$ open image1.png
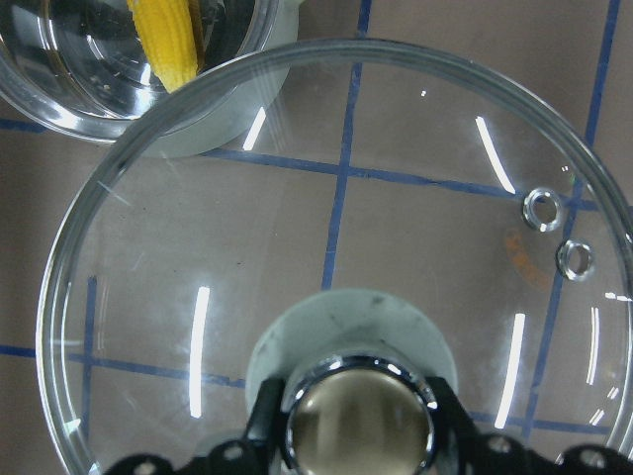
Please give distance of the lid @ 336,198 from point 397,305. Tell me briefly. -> Roughly 32 cm in a straight line.
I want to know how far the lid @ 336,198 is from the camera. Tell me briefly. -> Roughly 46 cm from the viewpoint.
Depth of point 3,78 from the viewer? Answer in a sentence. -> Point 3,78 sits about 34 cm away.
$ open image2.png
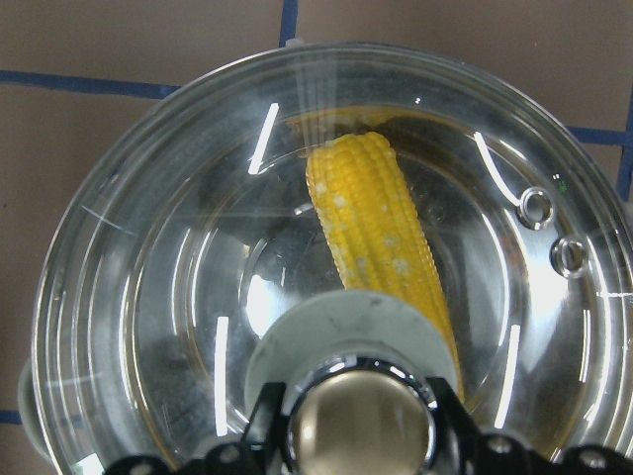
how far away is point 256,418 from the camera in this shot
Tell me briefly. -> 13 cm or so.
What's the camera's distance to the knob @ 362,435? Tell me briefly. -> 12 cm.
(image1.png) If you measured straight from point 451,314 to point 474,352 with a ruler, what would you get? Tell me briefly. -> Best guess: 5 cm.
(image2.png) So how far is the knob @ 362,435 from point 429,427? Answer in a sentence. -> I get 2 cm.
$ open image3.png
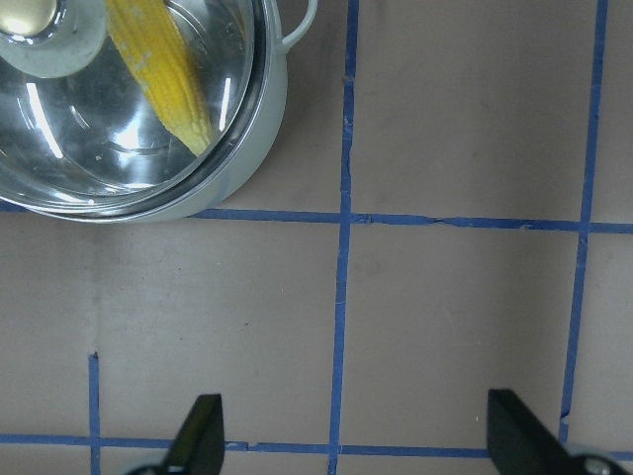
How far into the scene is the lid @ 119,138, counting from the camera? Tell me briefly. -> About 40 cm.
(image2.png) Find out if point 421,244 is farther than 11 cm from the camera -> yes
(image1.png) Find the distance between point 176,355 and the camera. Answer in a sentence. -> I'd say 44 cm.
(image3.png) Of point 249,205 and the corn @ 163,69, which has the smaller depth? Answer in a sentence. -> The corn @ 163,69 is nearer the lens.
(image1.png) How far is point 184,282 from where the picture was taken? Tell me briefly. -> Approximately 43 cm.
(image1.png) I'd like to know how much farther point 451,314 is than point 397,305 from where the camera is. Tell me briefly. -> About 33 cm.
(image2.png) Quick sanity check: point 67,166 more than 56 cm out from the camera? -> no
